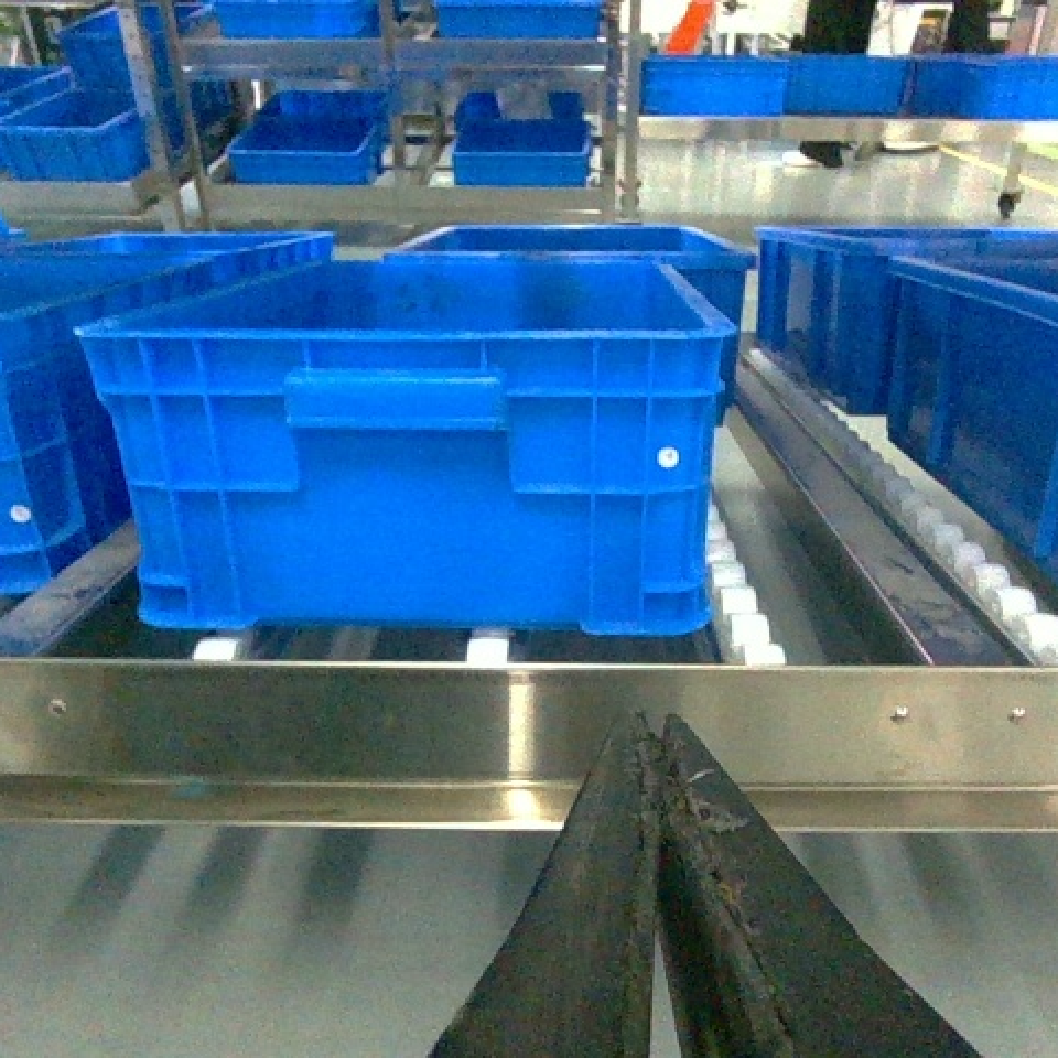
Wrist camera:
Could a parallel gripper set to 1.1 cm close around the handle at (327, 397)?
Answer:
no
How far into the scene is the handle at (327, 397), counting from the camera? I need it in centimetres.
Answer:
41.0 cm
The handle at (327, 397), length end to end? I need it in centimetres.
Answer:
10.1 cm
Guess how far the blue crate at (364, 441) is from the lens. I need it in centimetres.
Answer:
43.0 cm
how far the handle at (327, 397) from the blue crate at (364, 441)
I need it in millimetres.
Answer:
30 mm
